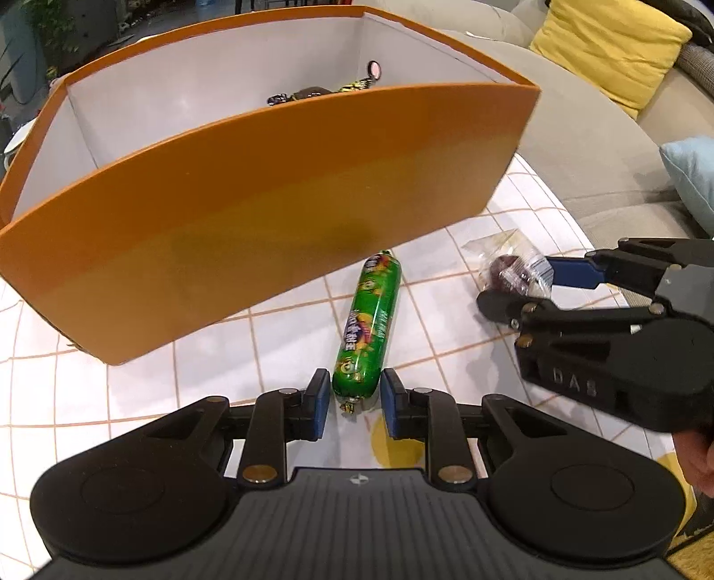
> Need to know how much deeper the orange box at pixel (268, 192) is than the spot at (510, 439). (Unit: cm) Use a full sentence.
The range offset of the orange box at pixel (268, 192) beyond the spot at (510, 439) is 5.4 cm.
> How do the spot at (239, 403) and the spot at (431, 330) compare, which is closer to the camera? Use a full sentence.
Of the spot at (239, 403) and the spot at (431, 330), the shallower in depth is the spot at (239, 403).
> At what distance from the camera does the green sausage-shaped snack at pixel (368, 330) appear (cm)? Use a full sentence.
The z-distance from the camera to the green sausage-shaped snack at pixel (368, 330) is 15.8 cm.
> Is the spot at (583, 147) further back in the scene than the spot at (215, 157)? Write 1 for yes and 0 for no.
1
